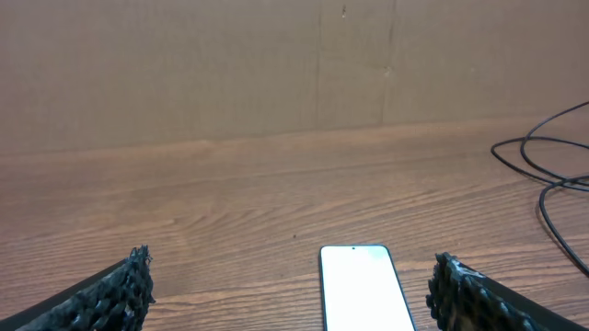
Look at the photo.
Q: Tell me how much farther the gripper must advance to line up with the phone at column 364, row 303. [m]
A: ~0.118 m
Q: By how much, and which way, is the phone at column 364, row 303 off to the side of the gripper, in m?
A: 0.064 m right
